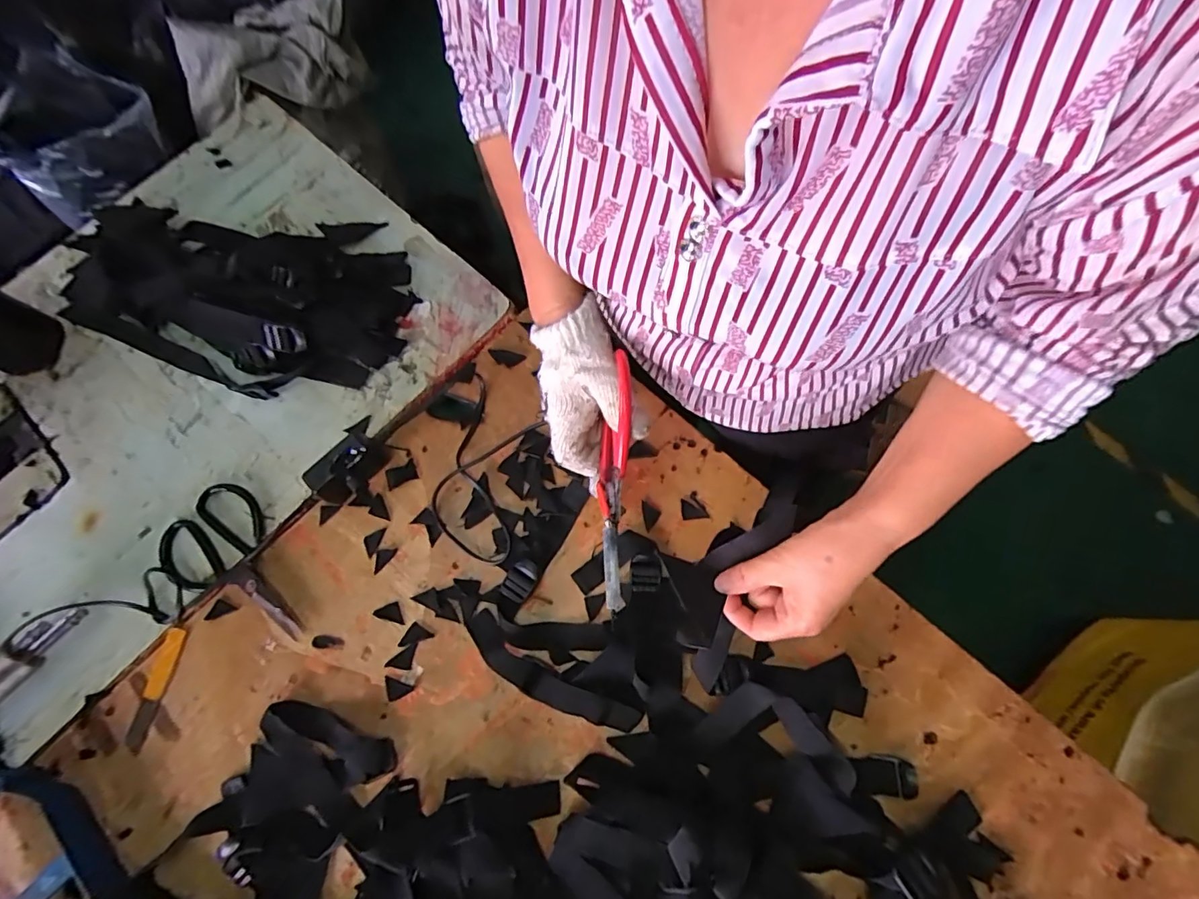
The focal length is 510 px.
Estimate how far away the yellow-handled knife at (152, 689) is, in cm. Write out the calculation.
Edges: (177, 626), (129, 750)
True size across the line of sight ≈ 12.7 cm
Apparent size = √((177 - 129)² + (750 - 626)²) = 133 px
Depth = focal length · true size / apparent size = 510 · 12.7 / 133 = 48.7 cm
